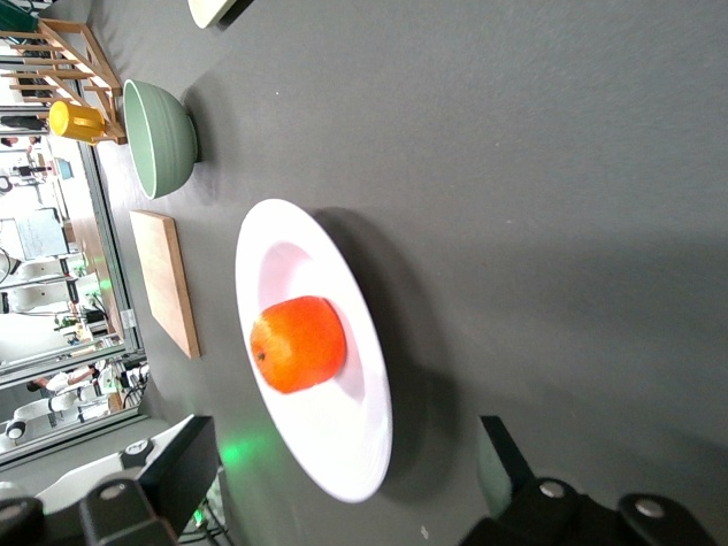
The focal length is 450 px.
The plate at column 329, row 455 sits 33 centimeters from the camera.
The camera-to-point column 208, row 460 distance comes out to 15 centimeters.
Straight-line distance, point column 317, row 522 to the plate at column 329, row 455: 19 centimeters.
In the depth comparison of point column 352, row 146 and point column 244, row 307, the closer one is point column 352, row 146.
